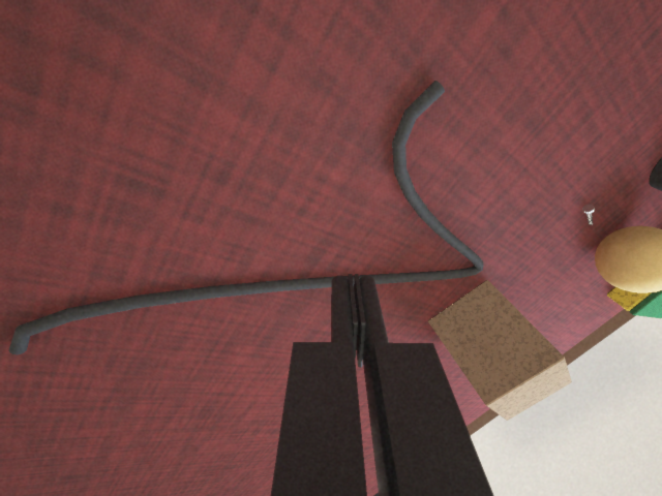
how far the box at (501, 351) from the sponge at (638, 302)
Tell me briefly.
Answer: Around 24 centimetres.
For this image, is the ball at (632, 258) less than 12 centimetres away from the camera? Return a boolean.
Answer: false
Which of the two, the surface at (116, 365) or the sponge at (638, 302), is further from the camera? Tell me briefly.
Answer: The sponge at (638, 302).
What is the distance between the bolt at (588, 212) and the ball at (632, 258), measured point to point? Tell me briefly.
Answer: About 6 centimetres, straight-line.
how far away is the box at (501, 351) from the camera in this shot
Answer in a sentence.
Answer: It's about 23 centimetres away.
Which is closer: the bolt at (588, 212), the surface at (363, 67)? Answer in a sentence.
Answer: The surface at (363, 67) is the nearer one.
I need the actual distance from the surface at (476, 67) to the surface at (166, 409), not the on-screen one. Tell me briefly.
Answer: Somewhere around 30 centimetres.
How far would I have to move to get from the surface at (116, 365) to the surface at (133, 424) in a straight line? Answer in a sentence.
Answer: They're about 8 centimetres apart.
